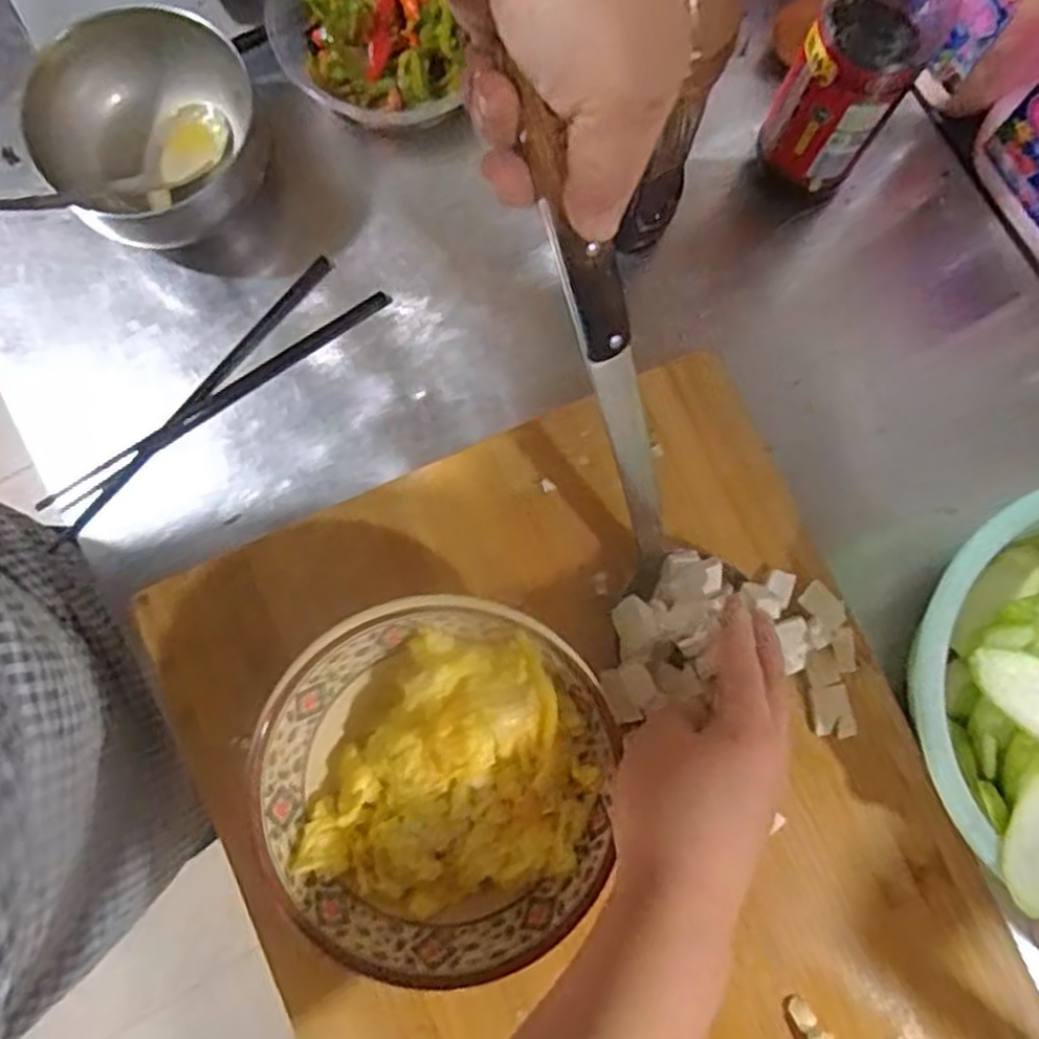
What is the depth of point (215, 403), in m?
0.499
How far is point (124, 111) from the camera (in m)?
0.456
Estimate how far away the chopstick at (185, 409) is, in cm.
50.3
